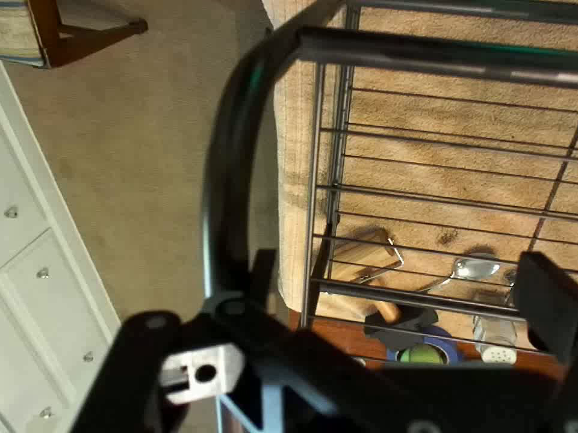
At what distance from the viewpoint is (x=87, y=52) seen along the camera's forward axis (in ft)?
3.439

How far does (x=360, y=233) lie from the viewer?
1.923 ft

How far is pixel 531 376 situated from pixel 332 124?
0.442 metres

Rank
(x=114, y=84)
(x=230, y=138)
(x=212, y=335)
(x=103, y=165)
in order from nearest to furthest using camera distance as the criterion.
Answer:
(x=212, y=335) < (x=230, y=138) < (x=114, y=84) < (x=103, y=165)

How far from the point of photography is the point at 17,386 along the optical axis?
1.511 metres

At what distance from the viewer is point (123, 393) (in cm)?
8.7

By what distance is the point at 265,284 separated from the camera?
5.14 inches

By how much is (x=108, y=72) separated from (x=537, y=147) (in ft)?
4.195

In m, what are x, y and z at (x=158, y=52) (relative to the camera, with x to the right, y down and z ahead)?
(-0.379, -0.480, 1.315)

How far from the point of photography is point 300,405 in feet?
0.334

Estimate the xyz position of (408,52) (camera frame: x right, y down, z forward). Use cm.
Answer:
(4.7, -6.5, 17.3)

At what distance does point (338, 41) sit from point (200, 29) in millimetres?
1198

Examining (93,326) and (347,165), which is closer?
(347,165)

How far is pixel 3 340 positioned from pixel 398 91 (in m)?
1.518

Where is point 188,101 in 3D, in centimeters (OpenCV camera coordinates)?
(-30.8, -35.4, 137.6)

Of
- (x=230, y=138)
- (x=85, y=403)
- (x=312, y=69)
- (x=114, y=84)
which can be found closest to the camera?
(x=85, y=403)

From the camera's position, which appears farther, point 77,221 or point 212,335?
point 77,221

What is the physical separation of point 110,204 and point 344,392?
5.639ft

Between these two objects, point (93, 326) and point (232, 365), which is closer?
point (232, 365)

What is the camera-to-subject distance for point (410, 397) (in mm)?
74

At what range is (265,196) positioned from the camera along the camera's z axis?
4.953 ft

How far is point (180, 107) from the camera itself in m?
1.392

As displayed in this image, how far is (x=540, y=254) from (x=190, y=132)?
4.506ft
